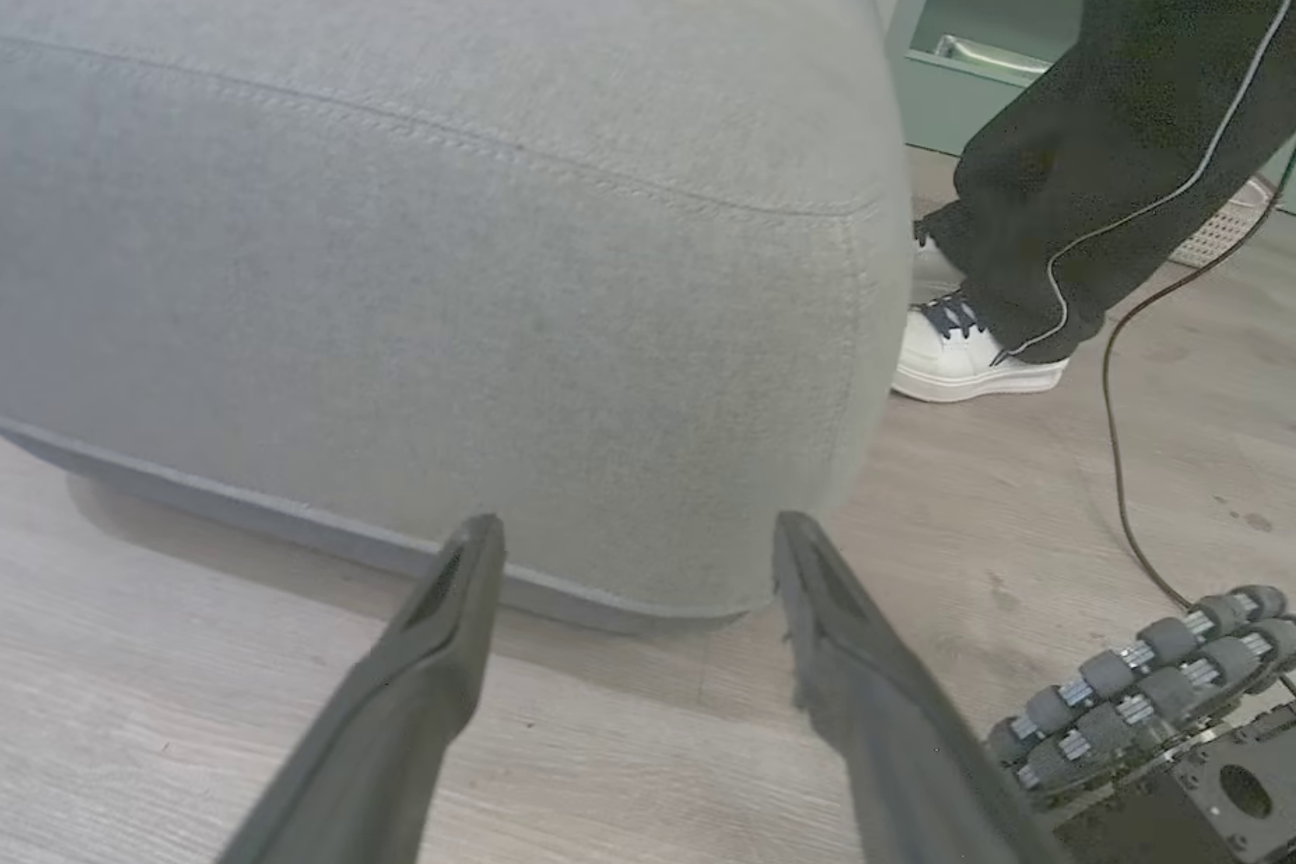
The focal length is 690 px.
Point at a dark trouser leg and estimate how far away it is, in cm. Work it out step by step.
Location: (1110, 137)
Opposite edges: (1080, 23), (1242, 184)
Size in the image = sqrt((1242 - 1080)^2 + (184 - 23)^2) = 228 px
Real size ≈ 19.5 cm
Distance from the camera = focal length * real size / size in the image = 690 * 19.5 / 228 = 59.0 cm
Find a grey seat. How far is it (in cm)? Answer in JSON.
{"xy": [394, 250], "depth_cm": 26.6}
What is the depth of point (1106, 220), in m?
0.641
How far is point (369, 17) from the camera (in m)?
0.269
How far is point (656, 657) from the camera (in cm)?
48.5
